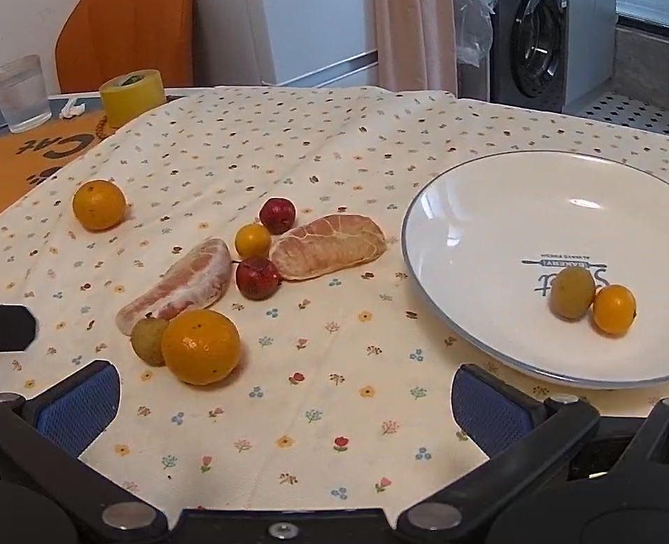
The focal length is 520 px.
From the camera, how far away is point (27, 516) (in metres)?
0.05

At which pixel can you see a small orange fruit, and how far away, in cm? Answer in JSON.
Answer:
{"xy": [614, 310], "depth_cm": 24.4}

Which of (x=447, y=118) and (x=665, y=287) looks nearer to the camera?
(x=665, y=287)

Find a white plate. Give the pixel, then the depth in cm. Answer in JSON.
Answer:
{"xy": [478, 214], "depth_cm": 32.9}

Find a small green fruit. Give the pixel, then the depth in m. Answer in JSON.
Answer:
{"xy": [148, 340], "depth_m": 0.265}

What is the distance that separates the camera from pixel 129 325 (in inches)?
11.39

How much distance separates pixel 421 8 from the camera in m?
1.18

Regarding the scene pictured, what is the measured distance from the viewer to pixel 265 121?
0.53m

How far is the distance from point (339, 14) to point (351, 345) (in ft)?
3.43

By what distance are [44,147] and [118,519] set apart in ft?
2.13

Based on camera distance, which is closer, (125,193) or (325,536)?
(325,536)

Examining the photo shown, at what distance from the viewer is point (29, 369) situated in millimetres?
274

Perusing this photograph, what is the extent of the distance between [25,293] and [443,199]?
295 mm

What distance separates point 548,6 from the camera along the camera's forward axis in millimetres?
1660

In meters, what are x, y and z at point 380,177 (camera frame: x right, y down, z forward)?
(0.037, -0.076, 0.415)

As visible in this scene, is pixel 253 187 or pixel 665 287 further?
pixel 253 187

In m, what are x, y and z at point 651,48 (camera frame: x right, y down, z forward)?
(1.645, -1.089, 2.110)

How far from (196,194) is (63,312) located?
0.510 feet

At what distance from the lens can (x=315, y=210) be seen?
1.268 ft

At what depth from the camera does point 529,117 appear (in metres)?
0.49
